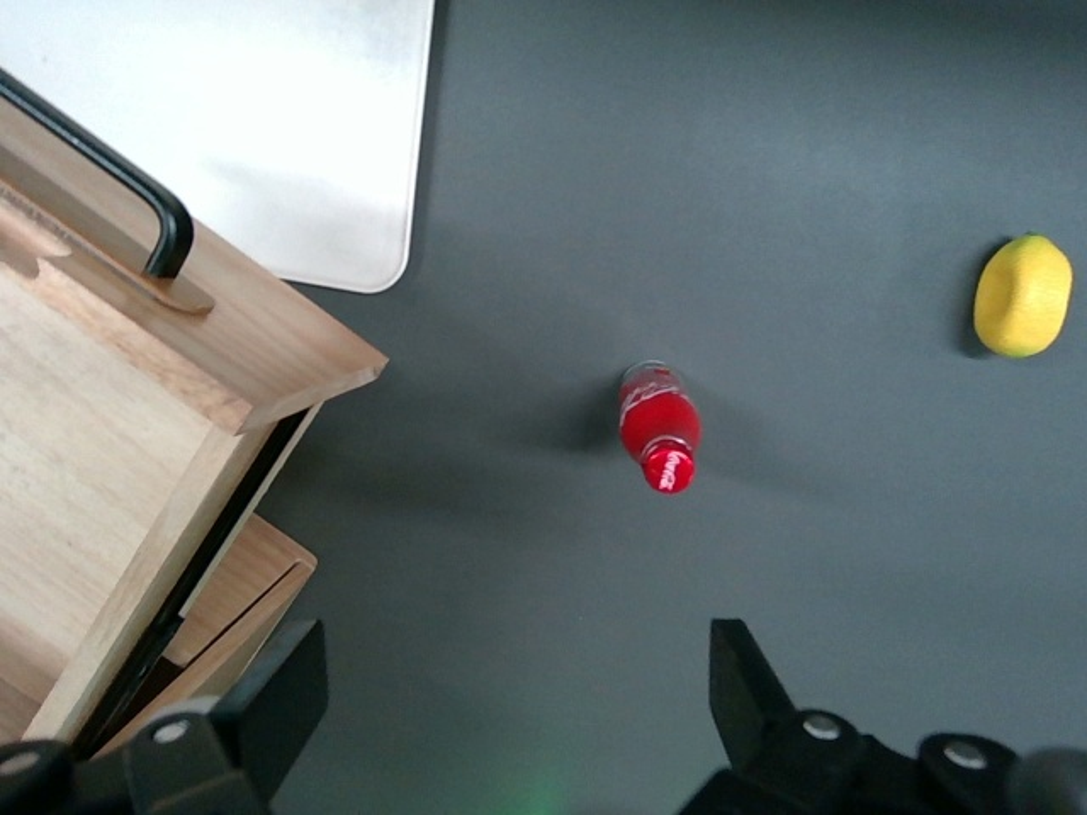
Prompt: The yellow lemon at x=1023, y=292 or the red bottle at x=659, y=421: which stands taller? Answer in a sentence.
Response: The one that's taller is the red bottle.

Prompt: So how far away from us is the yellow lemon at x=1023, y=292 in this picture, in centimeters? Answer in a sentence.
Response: The camera depth at the yellow lemon at x=1023, y=292 is 44.5 centimetres.

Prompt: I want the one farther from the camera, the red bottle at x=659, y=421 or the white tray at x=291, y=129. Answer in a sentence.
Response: Of the red bottle at x=659, y=421 and the white tray at x=291, y=129, the one farther from the camera is the white tray.

